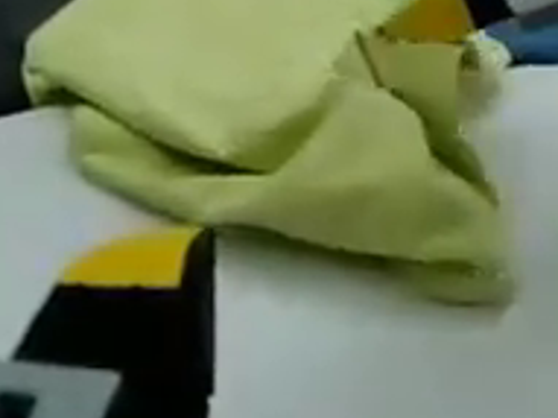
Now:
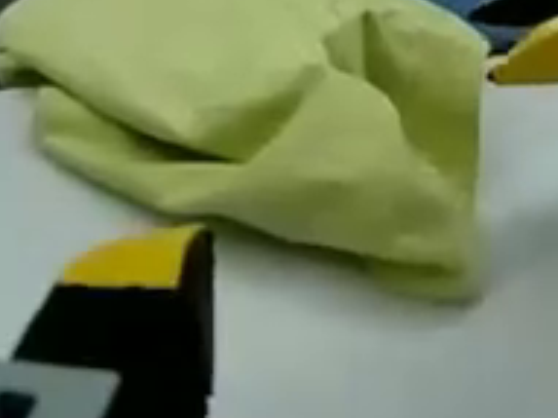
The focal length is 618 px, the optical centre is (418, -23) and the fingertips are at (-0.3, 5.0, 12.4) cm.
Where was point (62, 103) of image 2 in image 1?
[97, 122]
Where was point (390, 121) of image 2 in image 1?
[413, 131]
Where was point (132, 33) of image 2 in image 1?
[162, 51]
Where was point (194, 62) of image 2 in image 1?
[222, 79]
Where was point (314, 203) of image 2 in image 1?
[341, 210]
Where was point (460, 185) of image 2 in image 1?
[483, 190]
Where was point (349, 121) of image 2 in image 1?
[373, 131]
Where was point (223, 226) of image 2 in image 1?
[252, 235]
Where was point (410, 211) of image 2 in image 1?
[434, 216]
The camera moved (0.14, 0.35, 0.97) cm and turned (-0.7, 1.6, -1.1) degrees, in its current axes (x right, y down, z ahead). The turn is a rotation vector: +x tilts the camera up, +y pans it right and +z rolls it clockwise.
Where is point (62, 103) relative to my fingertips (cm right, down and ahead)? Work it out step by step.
In image 1: (97, 122)
Lens distortion: too large to triangulate
Depth by eye ≈ 22.7 cm
Right of the camera ≈ -15.1 cm
Down from the camera ≈ 5.4 cm
Offset = (right, down, depth) - fingertips = (-15.1, 5.4, 22.7) - (-0.3, 5.0, 12.4) = (-14.8, 0.4, 10.3) cm
Between the fingers? no
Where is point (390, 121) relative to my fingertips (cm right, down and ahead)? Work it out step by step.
In image 1: (413, 131)
Lens distortion: small
Corrected for the turn = (413, 131) rotated by (0.7, -1.6, 1.1) degrees = (393, 123)
Parallax in x = 393 - 390 = 3 px, too small to triangulate
Depth by eye ≈ 23.0 cm
Right of the camera = (x - centre x) * depth / focal length = (390 - 418) * 23.0 / 618 = -1.0 cm
Down from the camera = (y - centre y) * depth / focal length = (121 - (-23)) * 23.0 / 618 = 5.4 cm
Offset = (right, down, depth) - fingertips = (-1.0, 5.4, 23.0) - (-0.3, 5.0, 12.4) = (-0.7, 0.4, 10.6) cm
Between the fingers? no
